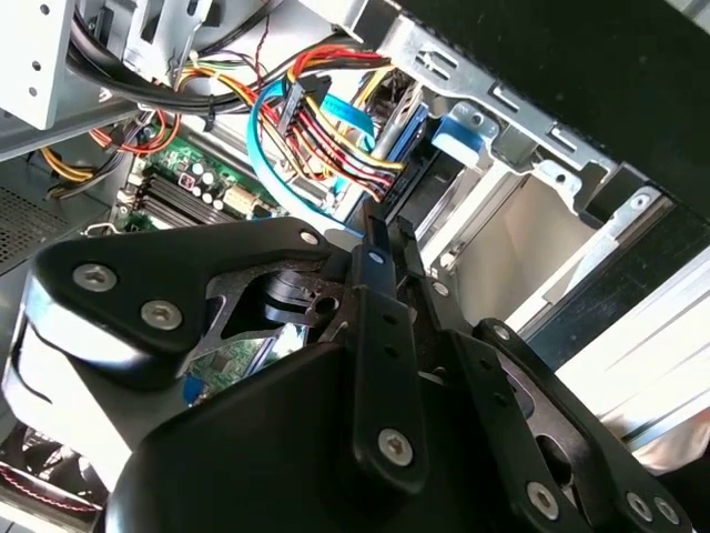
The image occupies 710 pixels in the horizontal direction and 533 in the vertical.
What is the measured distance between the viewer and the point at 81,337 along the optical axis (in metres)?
0.07

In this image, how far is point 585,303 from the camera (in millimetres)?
155

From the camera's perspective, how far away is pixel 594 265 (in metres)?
0.15

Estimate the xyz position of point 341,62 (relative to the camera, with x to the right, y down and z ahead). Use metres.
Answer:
(-0.005, -0.083, 0.180)

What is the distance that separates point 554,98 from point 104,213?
13.81 inches

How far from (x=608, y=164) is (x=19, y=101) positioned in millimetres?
210

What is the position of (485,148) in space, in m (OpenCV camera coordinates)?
(0.046, -0.040, 0.152)

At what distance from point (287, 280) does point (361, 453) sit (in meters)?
0.06

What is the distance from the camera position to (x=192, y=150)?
0.32 meters

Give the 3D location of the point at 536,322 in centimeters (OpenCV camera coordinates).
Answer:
(7.0, 2.2, 16.6)

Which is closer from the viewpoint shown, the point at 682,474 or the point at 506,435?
the point at 506,435

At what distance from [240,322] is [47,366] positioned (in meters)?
0.04

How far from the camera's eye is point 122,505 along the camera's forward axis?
5.1 centimetres

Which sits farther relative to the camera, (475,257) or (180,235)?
(475,257)

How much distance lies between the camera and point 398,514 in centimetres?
6.2

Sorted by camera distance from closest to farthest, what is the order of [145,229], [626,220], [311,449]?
[311,449], [626,220], [145,229]

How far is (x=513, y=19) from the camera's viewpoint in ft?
0.38

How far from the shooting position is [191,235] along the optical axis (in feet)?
0.31

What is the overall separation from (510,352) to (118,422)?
0.09 meters

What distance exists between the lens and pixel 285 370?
0.256 feet

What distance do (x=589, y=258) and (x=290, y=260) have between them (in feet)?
0.36

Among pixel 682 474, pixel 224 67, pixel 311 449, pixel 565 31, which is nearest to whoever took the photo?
pixel 311 449

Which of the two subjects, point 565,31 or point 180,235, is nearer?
point 180,235
